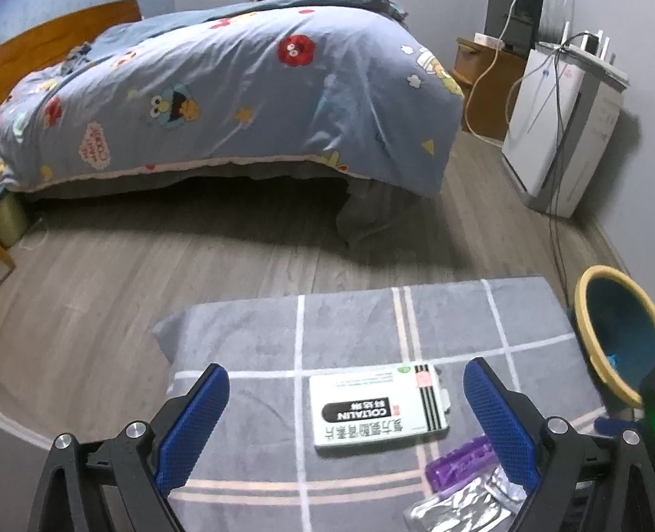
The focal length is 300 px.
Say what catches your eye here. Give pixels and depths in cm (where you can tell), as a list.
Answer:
- purple spray bottle (457,460): 21.0 cm
- white medicine box (378,409): 25.4 cm
- bed (230,101): 56.4 cm
- grey checked cloth (260,340): 32.2 cm
- green bin (5,213)
- white appliance (563,129): 66.1 cm

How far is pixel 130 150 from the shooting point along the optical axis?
65.8 cm

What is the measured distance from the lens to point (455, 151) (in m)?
1.159

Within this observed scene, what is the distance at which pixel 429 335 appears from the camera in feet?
1.071

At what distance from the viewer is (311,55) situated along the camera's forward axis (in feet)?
1.619

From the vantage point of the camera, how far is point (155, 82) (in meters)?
0.546

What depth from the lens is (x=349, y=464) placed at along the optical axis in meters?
0.235

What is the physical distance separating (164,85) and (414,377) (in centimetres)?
77.5

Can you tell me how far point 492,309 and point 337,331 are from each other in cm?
20.4

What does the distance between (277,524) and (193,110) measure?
75.4cm

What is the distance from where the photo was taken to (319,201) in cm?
87.1

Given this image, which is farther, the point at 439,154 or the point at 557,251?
the point at 557,251

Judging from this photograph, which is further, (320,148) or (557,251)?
(557,251)

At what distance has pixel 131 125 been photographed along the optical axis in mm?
612

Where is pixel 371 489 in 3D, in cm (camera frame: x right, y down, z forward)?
(3.7, 20.3, 21.7)

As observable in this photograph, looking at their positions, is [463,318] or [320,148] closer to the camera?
[463,318]

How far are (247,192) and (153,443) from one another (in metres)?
0.912

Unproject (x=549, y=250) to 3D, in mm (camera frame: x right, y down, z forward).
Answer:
(692, -58, 760)
